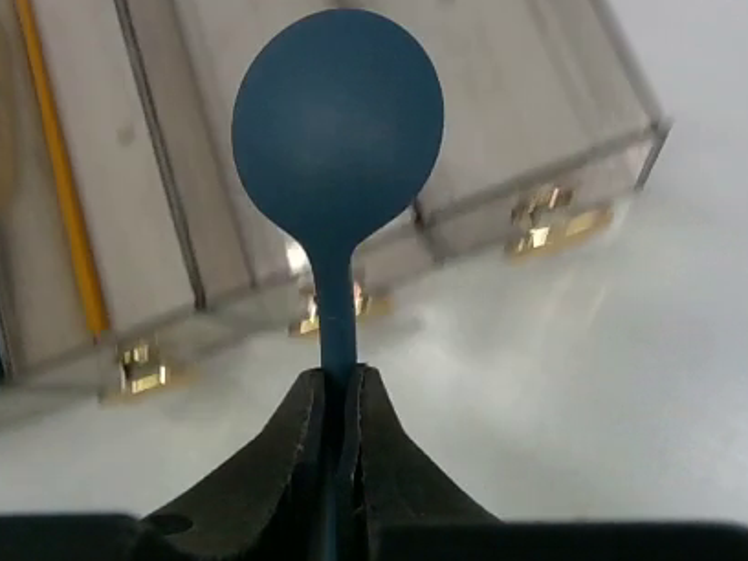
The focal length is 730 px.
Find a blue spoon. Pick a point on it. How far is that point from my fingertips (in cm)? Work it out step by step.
Where the fingertips would meet: at (343, 385), depth ≈ 14.9 cm
Blue spoon: at (338, 107), depth ≈ 13.4 cm
Forward = object depth − fingertip depth = 13.4 − 14.9 = -1.5 cm
Right of the fingertips ≈ 0.0 cm
Down from the fingertips ≈ -5.3 cm
Distance = √(forward² + right² + down²) = √((-1.5)² + 0.0² + (-5.3)²) = 5.5 cm
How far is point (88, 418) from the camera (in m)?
0.314
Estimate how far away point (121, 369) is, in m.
0.267
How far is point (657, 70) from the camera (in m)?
0.284
